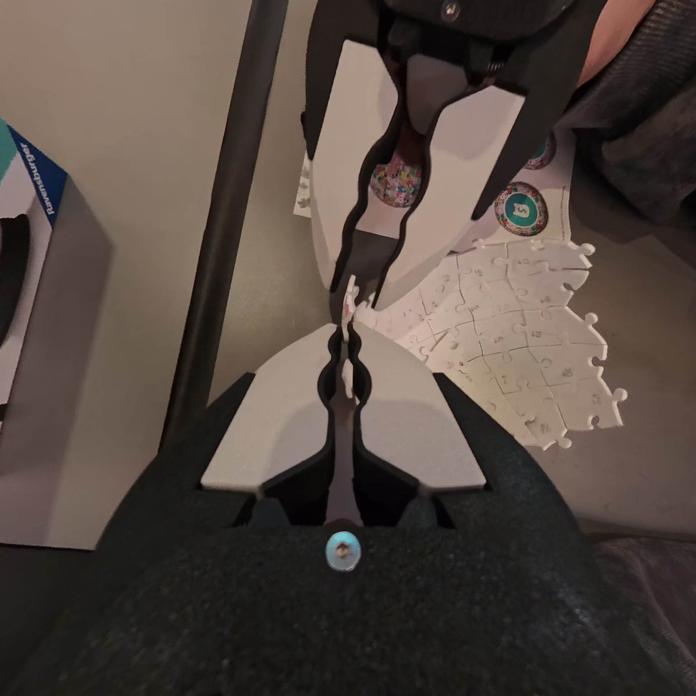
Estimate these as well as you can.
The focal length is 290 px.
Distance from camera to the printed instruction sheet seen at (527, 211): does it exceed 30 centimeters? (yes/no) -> no
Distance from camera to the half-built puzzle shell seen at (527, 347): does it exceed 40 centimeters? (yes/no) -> no
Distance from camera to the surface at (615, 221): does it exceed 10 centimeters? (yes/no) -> yes
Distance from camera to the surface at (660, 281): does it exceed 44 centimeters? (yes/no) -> no
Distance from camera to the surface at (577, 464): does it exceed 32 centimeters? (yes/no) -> no
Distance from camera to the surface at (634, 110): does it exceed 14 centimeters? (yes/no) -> yes
